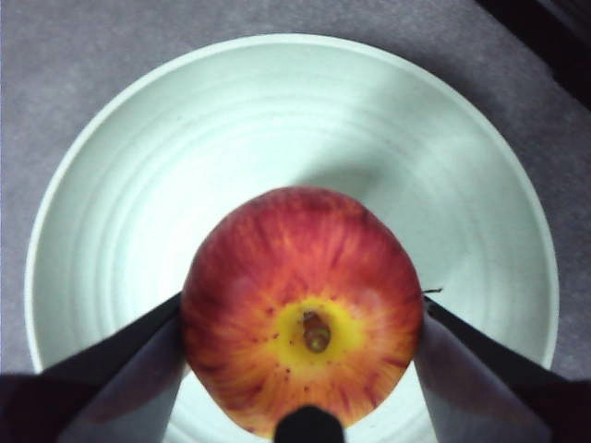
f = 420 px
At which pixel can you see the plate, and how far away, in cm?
x=277, y=121, 17 centimeters

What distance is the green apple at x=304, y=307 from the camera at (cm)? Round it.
I can't see the green apple here.

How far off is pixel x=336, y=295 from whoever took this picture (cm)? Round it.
About 10 centimeters

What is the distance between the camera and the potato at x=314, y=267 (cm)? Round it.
I'd need a view that shows the potato, and this one doesn't.

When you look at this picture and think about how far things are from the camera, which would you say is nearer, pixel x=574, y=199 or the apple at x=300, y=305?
The apple at x=300, y=305

